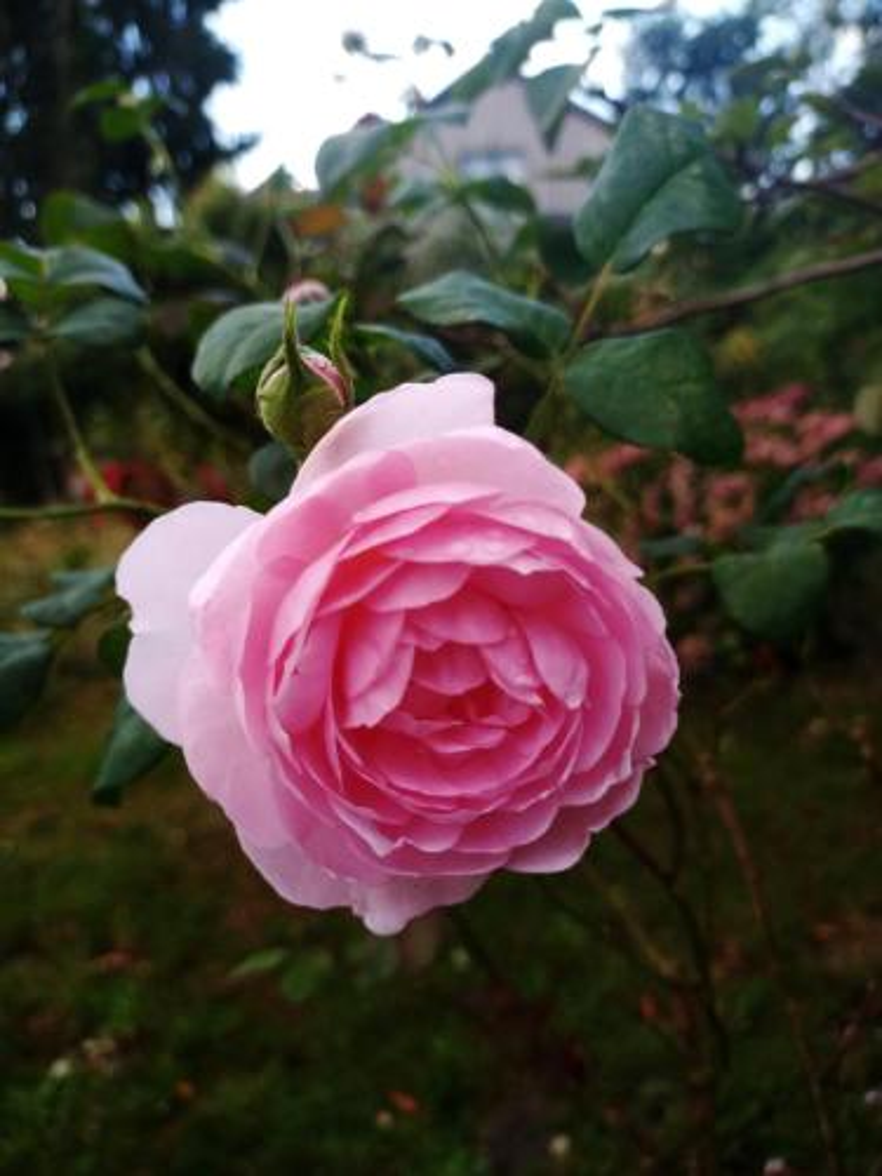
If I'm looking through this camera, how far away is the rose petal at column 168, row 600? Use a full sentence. The camera depth at the rose petal at column 168, row 600 is 28.1 centimeters.
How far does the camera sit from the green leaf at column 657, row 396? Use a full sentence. The green leaf at column 657, row 396 appears at a camera distance of 33.5 centimeters.
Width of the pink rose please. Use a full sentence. The span of the pink rose from edge to edge is 9.6 centimeters.
